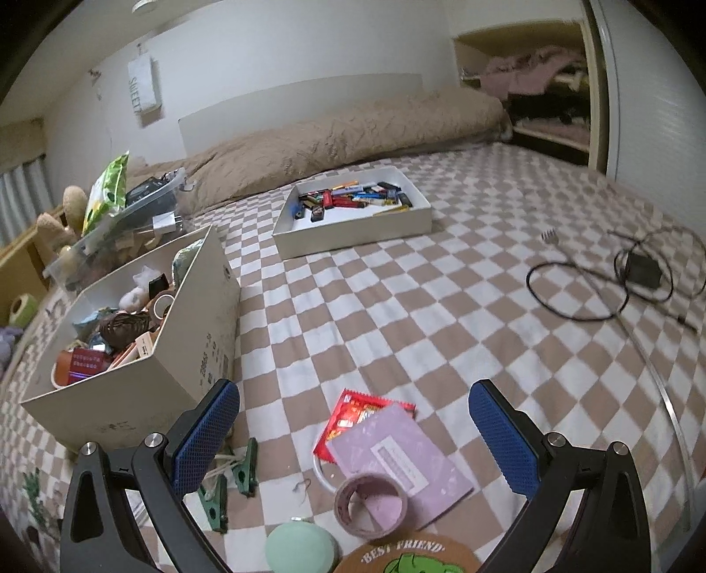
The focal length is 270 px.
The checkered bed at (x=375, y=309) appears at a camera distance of 31.2 centimetres.
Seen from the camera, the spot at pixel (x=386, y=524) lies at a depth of 13.3 centimetres.
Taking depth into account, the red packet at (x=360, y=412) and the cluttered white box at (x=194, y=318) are 16.7 centimetres apart.
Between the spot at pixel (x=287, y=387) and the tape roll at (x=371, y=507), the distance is 13.7 centimetres.
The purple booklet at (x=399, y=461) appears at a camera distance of 16.5 centimetres.
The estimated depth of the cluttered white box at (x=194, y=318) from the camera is 21.6 centimetres.
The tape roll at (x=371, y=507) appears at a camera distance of 14.4 centimetres.
